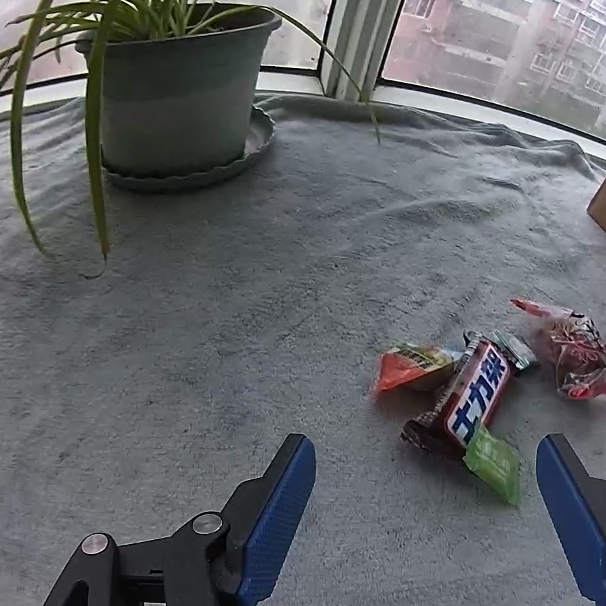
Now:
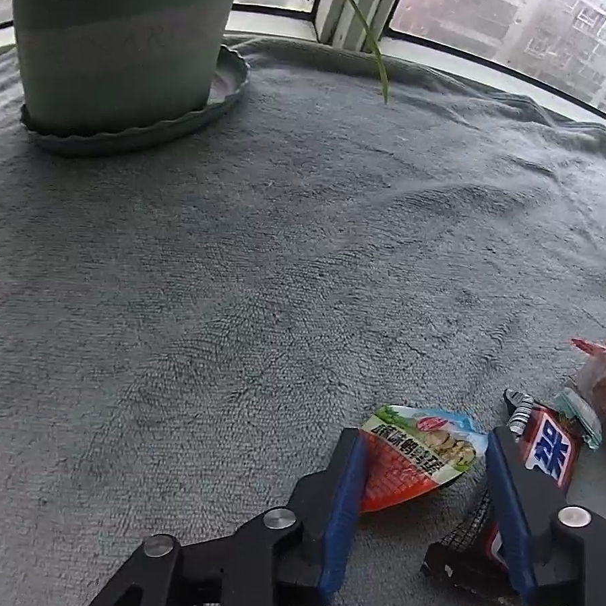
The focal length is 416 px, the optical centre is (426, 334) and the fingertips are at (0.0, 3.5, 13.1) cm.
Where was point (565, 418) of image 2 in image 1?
[501, 347]
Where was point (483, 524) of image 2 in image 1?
[442, 407]
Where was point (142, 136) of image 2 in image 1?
[202, 178]
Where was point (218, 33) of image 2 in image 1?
[250, 99]
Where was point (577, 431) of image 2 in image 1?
[509, 356]
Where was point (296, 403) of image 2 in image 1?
[322, 342]
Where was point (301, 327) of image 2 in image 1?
[323, 298]
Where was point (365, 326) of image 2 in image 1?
[365, 297]
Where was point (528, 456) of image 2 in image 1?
[475, 370]
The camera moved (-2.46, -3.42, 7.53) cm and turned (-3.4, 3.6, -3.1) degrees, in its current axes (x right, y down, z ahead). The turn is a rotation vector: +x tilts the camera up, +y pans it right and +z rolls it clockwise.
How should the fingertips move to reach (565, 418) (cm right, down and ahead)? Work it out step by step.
Match in image 1: (501, 347)
Lens distortion: small
Corrected for the turn = (501, 347) rotated by (3.4, -3.6, 3.1) degrees = (474, 326)
Shift in y = 326 - 418 = -92 px
Pixels from centre = 326 - 334 = -8 px
Depth = (focal length * move down - pixels from centre * move ahead) / shift = (416 * (-3.42) - (-8) * 7.53) / (-92) = (-1422.72 - (-60.24)) / (-92) = -1362.48 / (-92) = 14.8 cm
Right of the camera: about 5.2 cm
Down from the camera: about 3.2 cm
From the fingertips = (right, down, depth) - fingertips = (5.2, 3.2, 14.8) - (0.0, 3.5, 13.1) = (5.2, -0.3, 1.7) cm
Between the fingers? no
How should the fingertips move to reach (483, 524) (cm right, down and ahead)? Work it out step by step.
Match in image 1: (442, 407)
Lens distortion: too large to triangulate
Depth: about 11.3 cm
Right of the camera: about 1.7 cm
Down from the camera: about 5.6 cm
From the fingertips = (right, down, depth) - fingertips = (1.7, 5.6, 11.3) - (0.0, 3.5, 13.1) = (1.7, 2.1, -1.8) cm
Between the fingers? maybe
